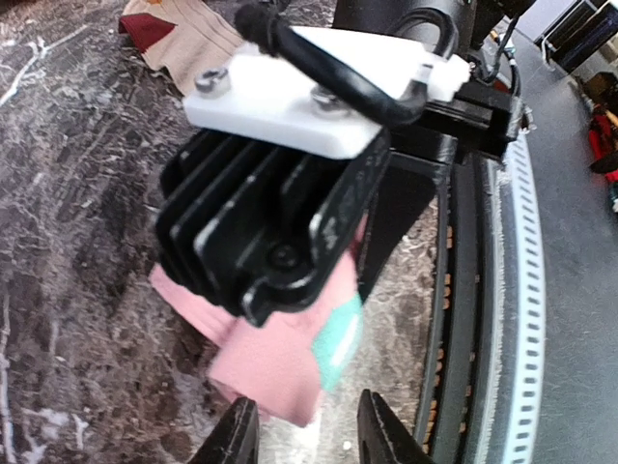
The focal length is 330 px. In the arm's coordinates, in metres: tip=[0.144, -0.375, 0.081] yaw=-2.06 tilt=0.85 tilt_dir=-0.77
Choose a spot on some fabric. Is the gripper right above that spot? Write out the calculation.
Fabric: pixel (203, 41)
Going straight down, the gripper lands at: (290, 399)
Offset right in the image ≈ -0.057 m
Offset up in the image ≈ 0.228 m
Image right, in the arm's axes = (cos(yaw), sin(yaw)) = (cos(-2.06), sin(-2.06)) = (-0.470, -0.883)
Image up, in the arm's axes = (-sin(yaw), cos(yaw)) = (0.883, -0.470)
Move = offset right * image right + offset up * image up = -0.057 * (-0.470, -0.883) + 0.228 * (0.883, -0.470) = (0.228, -0.057) m
New position = tip + move = (0.144, -0.375) + (0.228, -0.057) = (0.372, -0.432) m
Distance to move = sqrt(0.228^2 + (-0.057)^2) = 0.235 m
Lined up (within 0.02 m)? 0.235 >= 0.02, so no
